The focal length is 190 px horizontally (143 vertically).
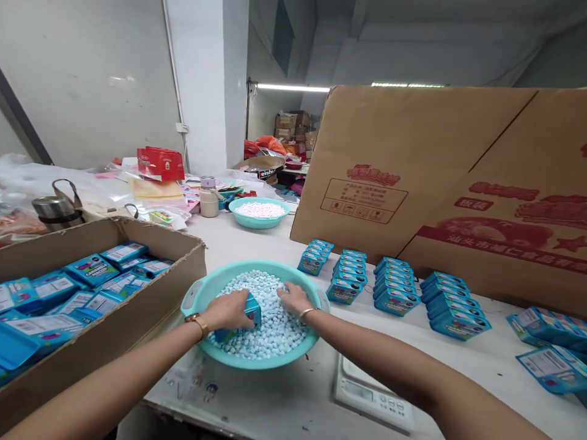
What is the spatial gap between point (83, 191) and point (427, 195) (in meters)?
1.17

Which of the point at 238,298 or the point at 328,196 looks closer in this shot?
the point at 238,298

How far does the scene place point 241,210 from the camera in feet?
3.29

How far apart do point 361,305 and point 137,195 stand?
111.8cm

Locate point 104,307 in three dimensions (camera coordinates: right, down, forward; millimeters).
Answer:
(-366, 225, 337)

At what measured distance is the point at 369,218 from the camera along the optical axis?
0.69 meters

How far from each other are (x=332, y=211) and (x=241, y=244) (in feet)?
2.00

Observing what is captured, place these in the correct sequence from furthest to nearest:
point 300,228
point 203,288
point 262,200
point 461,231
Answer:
1. point 262,200
2. point 300,228
3. point 461,231
4. point 203,288

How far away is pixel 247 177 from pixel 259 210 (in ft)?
2.61

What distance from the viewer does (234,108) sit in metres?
1.49

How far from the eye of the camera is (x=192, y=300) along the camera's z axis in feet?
1.32

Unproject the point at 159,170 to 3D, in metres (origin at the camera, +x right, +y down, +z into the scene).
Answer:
(-0.690, -0.336, 0.917)

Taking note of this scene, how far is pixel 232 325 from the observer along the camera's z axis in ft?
1.10

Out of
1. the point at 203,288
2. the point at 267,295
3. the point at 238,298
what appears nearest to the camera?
the point at 238,298

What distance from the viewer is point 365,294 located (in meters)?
0.64

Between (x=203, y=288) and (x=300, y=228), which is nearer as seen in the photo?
(x=203, y=288)

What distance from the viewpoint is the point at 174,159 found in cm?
93.6

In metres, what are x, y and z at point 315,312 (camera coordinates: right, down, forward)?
(0.041, 0.236, 0.374)

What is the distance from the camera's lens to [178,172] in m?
1.01

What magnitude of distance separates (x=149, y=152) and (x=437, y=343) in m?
1.45

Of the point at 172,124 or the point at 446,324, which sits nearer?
the point at 446,324

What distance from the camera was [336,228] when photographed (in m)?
0.76

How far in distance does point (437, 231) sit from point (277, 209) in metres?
0.68
